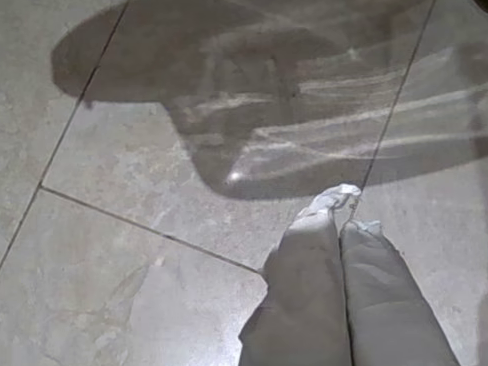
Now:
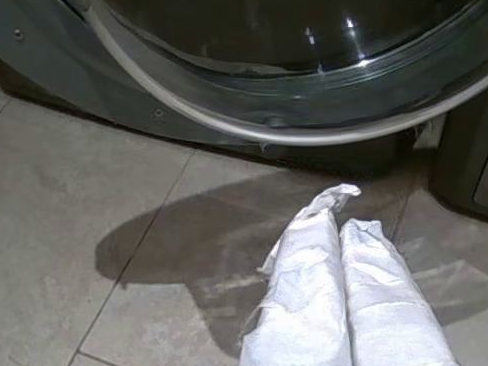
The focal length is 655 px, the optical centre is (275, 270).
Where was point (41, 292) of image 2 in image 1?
out of view
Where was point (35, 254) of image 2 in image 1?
out of view
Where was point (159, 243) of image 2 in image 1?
[129, 49]
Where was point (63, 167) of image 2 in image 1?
out of view
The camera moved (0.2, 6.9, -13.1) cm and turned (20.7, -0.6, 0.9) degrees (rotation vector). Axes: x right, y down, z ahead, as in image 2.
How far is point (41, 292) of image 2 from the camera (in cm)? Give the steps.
Same point in image 1: out of view, so can't triangulate
Depth ≈ 89.1 cm
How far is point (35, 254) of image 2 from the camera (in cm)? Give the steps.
Same point in image 1: out of view, so can't triangulate
Depth ≈ 92.2 cm
